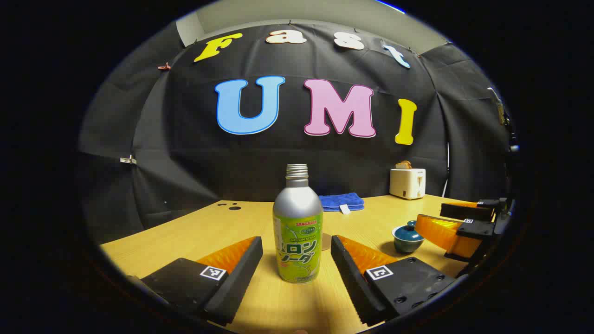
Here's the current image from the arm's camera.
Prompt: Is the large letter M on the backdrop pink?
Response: Yes, it is pink.

Prompt: Which has the lower depth value, the point @ (407, 238) or the wooden table @ (371, 226)? Return JSON.
Response: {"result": "point @ (407, 238)"}

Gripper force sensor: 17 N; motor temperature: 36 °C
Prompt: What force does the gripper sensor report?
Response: 17 N

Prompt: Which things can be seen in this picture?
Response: There is a bottle, a blue cloth, a white toaster, a small teal container, a wooden table, colourful letters on a black backdrop and parts of a gripper.

Prompt: Find the depth of the point @ (326, 241). (Unit: cm) Return JSON.
Response: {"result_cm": 30.4}

Prompt: depth from camera for the spot at pixel (280, 189)
(Unit: cm) Return JSON.
Response: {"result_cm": 68.8}

Prompt: Tell me how far into the scene the spot at pixel (356, 97) sits, measured from the camera. (Unit: cm) Return JSON.
Response: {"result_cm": 59.8}

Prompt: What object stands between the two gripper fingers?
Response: It is a silver and green metal bottle with Japanese writing on its label.

